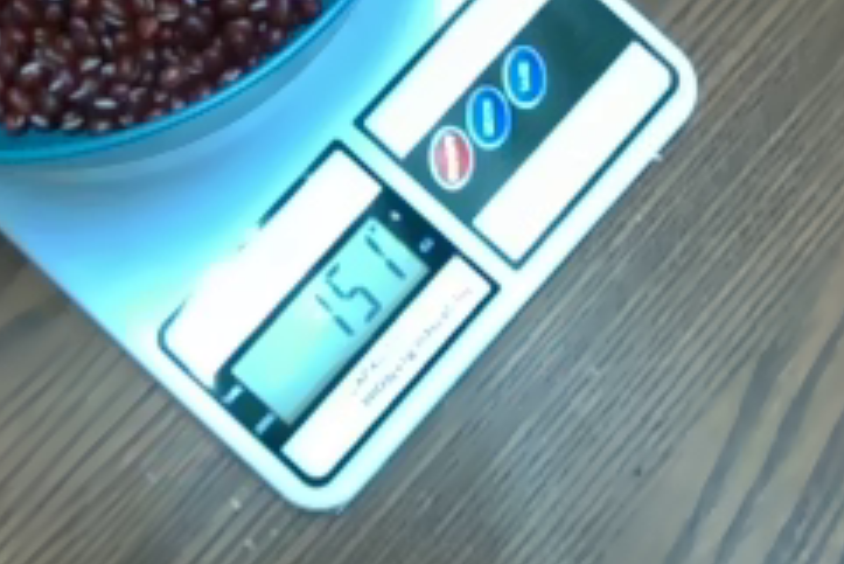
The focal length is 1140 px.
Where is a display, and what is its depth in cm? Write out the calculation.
Location: (337, 310)
Edges: (260, 396), (400, 240)
Size in pixels = √((400 - 260)² + (396 - 240)²) = 210 px
Real size ≈ 5.2 cm
Distance = focal length × real size / size in pixels = 1140 × 5.2 / 210 = 28.2 cm
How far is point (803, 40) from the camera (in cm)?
31.2
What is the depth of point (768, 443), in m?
0.289
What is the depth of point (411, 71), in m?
0.291
